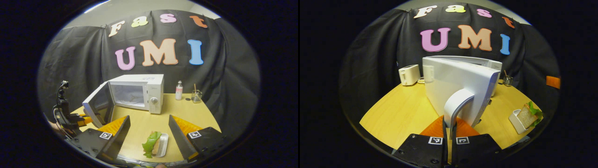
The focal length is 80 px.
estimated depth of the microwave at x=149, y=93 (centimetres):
44.3
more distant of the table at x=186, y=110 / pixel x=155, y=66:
pixel x=155, y=66
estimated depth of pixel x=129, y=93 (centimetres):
71.8
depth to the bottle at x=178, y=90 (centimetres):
63.1
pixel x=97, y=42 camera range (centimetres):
62.7
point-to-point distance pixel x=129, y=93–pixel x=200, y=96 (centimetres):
67.6
